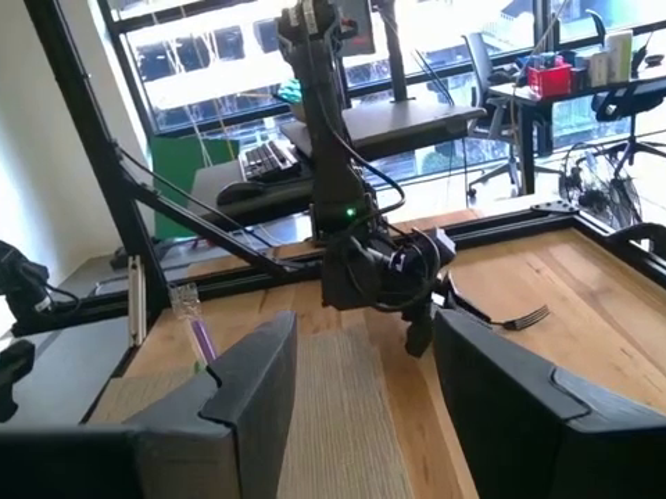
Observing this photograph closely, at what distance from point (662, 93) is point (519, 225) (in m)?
2.85

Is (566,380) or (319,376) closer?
(566,380)

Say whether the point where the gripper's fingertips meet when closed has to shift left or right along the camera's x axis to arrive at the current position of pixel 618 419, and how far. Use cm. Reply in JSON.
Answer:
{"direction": "right", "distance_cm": 2.8}

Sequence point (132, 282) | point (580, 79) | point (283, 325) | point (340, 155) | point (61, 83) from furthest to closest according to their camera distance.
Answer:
point (580, 79) → point (132, 282) → point (61, 83) → point (340, 155) → point (283, 325)

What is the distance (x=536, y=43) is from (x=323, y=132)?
11.306 ft

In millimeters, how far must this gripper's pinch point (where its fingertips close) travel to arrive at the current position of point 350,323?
536

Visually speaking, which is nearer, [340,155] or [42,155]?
[340,155]

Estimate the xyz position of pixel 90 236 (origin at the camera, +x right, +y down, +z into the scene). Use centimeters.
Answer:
(-190.2, -10.3, 348.2)

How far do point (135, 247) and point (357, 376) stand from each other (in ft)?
1.51

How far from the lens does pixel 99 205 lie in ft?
11.16

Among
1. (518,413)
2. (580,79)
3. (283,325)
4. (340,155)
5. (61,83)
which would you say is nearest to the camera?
(518,413)

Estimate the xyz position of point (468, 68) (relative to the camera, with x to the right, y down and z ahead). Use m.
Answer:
(1.040, -1.394, 3.450)

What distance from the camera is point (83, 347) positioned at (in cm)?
76.6

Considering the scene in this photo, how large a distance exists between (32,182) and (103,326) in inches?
118.09

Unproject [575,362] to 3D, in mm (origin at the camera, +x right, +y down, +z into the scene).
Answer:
(260, 121, 481)

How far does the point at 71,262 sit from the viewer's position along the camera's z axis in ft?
11.36

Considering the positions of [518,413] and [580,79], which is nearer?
[518,413]

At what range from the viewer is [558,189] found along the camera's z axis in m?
2.98

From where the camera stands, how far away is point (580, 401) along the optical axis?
63 mm

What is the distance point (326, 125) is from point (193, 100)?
3.33 meters

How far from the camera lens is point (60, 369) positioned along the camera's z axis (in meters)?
0.72

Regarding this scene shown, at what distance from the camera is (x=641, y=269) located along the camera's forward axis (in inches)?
23.65

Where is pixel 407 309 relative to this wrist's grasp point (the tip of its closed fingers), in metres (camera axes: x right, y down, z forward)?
(0.068, 0.045, 0.363)

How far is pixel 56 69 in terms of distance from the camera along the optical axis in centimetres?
63.3

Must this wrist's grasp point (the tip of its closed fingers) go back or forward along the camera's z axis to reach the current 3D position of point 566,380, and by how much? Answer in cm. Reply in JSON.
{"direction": "back", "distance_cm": 4.0}

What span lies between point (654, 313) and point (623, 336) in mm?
60

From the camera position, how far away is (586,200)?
8.836ft
